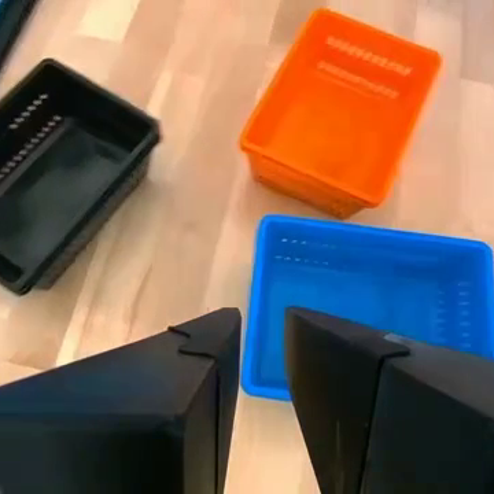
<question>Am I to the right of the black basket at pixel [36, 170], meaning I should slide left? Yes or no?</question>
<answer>yes</answer>
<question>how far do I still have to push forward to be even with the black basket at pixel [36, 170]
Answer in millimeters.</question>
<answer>276 millimeters</answer>
